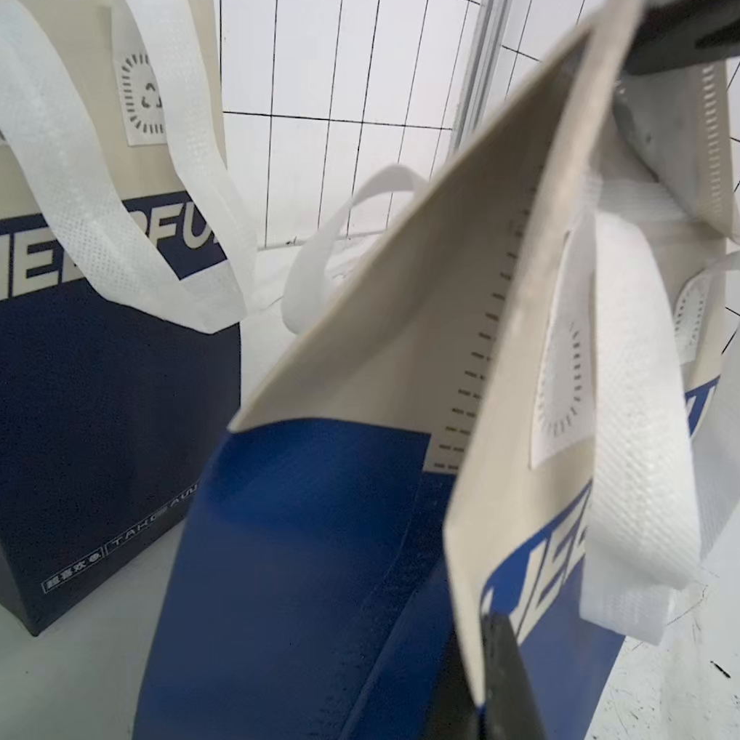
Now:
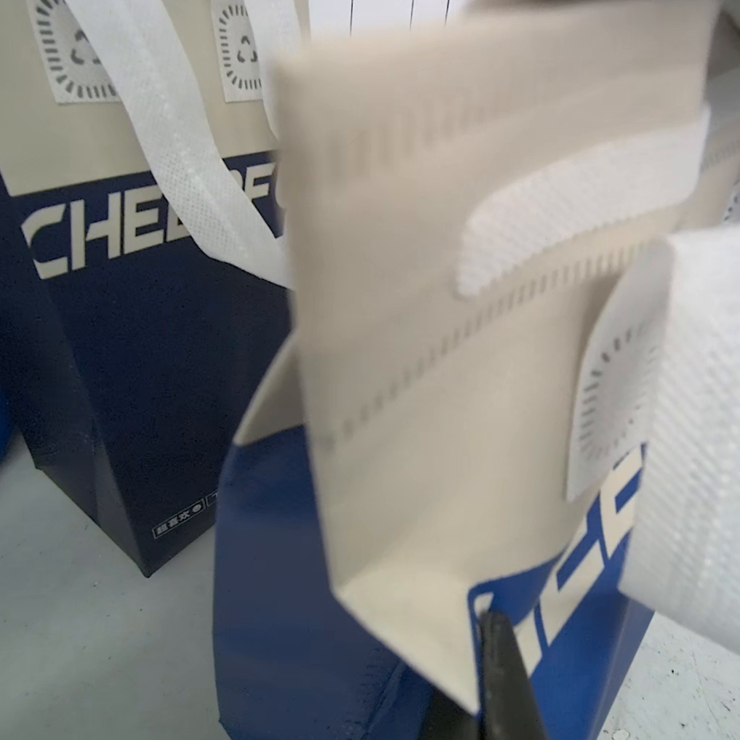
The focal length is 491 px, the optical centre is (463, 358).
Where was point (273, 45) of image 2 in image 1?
[179, 92]
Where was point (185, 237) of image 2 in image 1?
[81, 279]
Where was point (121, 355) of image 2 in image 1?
[8, 400]
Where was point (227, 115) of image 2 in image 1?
[131, 159]
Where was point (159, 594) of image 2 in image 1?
[49, 654]
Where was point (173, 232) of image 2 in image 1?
[68, 274]
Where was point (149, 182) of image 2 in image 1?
[41, 225]
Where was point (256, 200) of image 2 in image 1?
[161, 241]
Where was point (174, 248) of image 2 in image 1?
[68, 291]
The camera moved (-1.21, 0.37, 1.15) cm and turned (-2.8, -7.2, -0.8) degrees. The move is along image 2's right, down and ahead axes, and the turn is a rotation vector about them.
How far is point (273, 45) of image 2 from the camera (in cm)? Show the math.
In image 1: (179, 92)
Lens distortion: small, but non-square pixels can throw off triangulation
Depth ~ 17.7 cm
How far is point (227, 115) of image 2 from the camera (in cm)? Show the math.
In image 1: (131, 159)
Lens distortion: small, but non-square pixels can throw off triangulation
Depth ~ 17.4 cm
